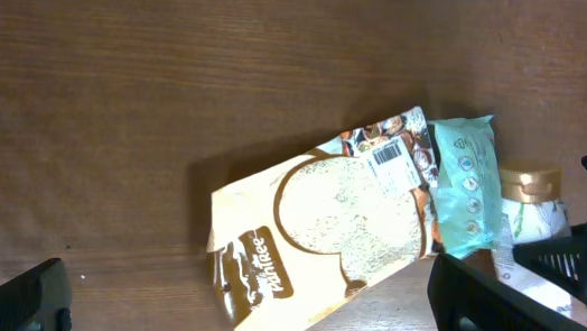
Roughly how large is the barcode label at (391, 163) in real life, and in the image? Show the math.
Real size ≈ 5.0 cm
Opposite edges: (381, 143), (405, 192)
Size in the image = √((405 − 381)² + (192 − 143)²) = 55 px
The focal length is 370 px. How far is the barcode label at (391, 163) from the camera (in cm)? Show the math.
Distance from the camera = focal length × real size ÷ size in the image = 370 × 5.0 ÷ 55 = 33.6 cm
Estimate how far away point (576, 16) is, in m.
0.372
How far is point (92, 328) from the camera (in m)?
0.316
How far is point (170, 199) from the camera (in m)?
0.320
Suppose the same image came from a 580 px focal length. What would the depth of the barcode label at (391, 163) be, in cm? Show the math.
Distance from the camera = focal length × real size ÷ size in the image = 580 × 5.0 ÷ 55 = 52.7 cm
